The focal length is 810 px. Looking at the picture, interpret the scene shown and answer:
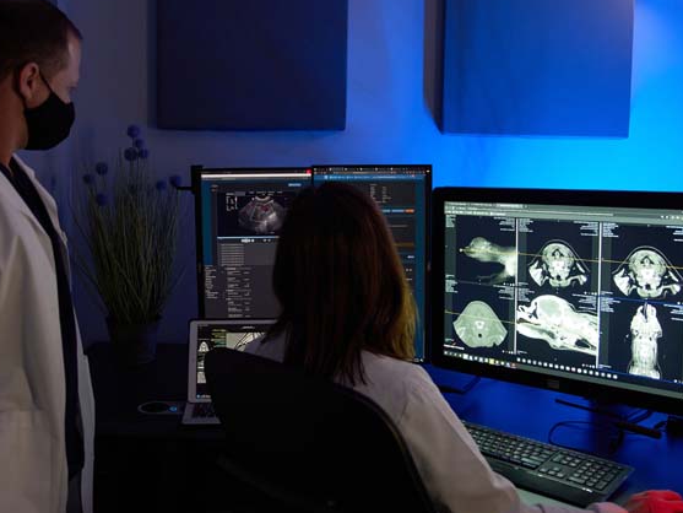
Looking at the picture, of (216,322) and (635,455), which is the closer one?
(635,455)

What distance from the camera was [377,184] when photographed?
219 cm

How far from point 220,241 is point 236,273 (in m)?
0.10

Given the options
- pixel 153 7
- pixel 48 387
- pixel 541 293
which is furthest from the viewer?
pixel 153 7

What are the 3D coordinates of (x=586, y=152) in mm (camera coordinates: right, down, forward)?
(786, -333, 2580)

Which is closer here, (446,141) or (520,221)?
(520,221)

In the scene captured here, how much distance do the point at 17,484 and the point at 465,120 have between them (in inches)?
65.6

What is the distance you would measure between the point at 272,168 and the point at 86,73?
2.39ft

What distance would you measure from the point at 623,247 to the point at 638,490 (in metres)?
0.52

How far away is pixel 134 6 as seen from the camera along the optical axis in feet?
8.07

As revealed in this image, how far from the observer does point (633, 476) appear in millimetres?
1579

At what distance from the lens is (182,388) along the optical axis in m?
2.10

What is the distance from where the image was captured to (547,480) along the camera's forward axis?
4.97ft

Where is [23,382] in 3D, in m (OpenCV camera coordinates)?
(-0.61, 0.24, 1.55)

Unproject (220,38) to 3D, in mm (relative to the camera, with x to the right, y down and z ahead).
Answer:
(-372, -667, 2446)

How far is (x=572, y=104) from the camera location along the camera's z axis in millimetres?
2513

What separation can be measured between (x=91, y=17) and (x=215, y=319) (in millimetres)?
1077

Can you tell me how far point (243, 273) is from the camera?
2.25 m

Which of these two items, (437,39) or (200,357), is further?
(437,39)

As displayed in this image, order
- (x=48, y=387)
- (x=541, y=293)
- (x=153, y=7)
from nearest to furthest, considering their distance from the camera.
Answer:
(x=48, y=387)
(x=541, y=293)
(x=153, y=7)

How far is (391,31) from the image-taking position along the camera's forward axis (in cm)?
254

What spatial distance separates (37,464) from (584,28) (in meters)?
1.97

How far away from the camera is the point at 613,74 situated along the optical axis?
250 centimetres
